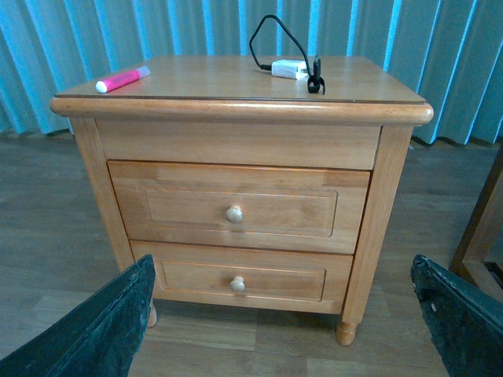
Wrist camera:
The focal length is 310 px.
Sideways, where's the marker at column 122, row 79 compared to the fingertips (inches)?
7.7 in to the left or so.
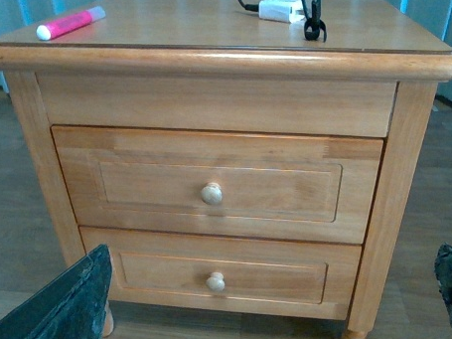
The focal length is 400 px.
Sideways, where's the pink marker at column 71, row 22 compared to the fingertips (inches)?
7.7 in to the left or so.
